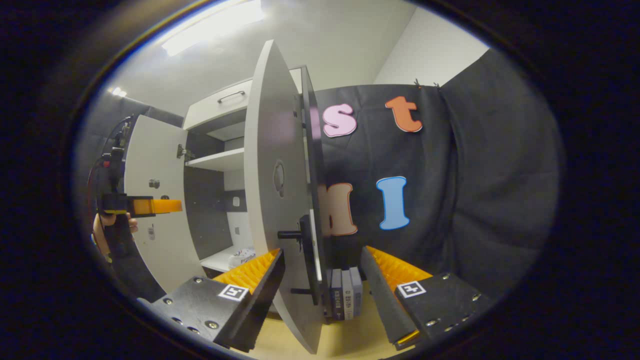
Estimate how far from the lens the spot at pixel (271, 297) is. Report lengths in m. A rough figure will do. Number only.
0.09

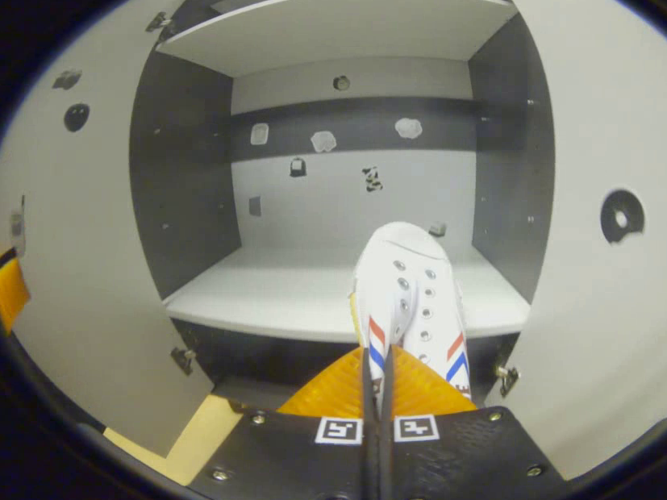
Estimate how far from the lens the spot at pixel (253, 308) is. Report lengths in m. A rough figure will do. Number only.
0.32

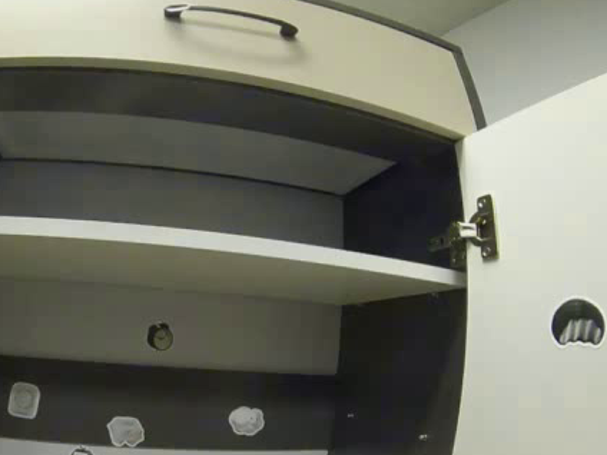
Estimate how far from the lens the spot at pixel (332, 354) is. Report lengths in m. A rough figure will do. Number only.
0.60

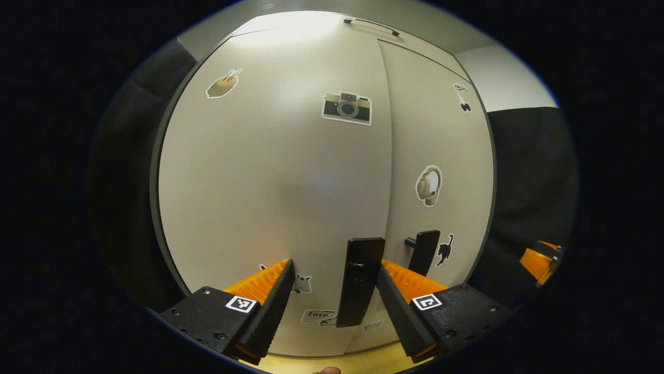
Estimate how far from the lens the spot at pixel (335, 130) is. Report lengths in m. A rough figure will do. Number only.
0.15

